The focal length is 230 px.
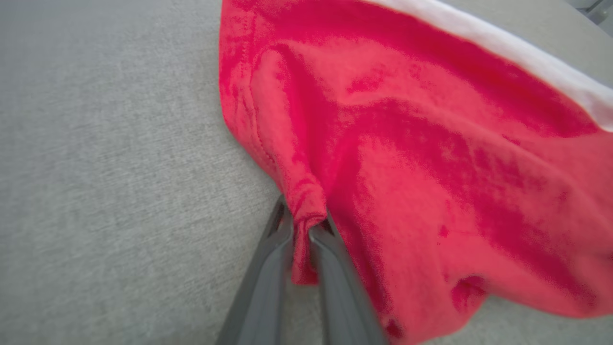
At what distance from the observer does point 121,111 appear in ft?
0.383

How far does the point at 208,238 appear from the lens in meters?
0.098

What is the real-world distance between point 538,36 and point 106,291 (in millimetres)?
448

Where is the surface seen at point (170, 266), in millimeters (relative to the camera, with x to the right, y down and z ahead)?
(-54, 32, 92)

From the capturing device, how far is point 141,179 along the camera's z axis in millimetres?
103

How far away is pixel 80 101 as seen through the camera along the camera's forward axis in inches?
4.57

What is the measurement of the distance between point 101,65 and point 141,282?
0.414ft

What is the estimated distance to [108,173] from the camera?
0.102 metres

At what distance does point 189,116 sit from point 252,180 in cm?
5.0

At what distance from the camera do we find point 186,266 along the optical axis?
0.093 m

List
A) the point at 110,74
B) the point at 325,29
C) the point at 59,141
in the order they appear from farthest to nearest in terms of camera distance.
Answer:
1. the point at 325,29
2. the point at 110,74
3. the point at 59,141

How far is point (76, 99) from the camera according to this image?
0.116 meters

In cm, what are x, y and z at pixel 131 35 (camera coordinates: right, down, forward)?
(-11.1, -9.5, 14.4)

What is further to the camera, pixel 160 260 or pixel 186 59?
pixel 186 59

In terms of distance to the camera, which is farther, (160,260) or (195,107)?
(195,107)

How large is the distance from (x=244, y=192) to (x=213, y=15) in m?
0.143

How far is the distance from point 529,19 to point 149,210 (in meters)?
0.455

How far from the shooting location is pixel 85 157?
0.340 feet

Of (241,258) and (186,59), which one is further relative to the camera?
(186,59)

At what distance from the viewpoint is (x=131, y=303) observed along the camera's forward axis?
8.5 centimetres

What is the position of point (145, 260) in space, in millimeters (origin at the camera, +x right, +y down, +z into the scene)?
(-63, 30, 91)

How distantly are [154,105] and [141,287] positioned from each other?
0.293 feet

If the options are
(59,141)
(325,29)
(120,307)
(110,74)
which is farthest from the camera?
(325,29)
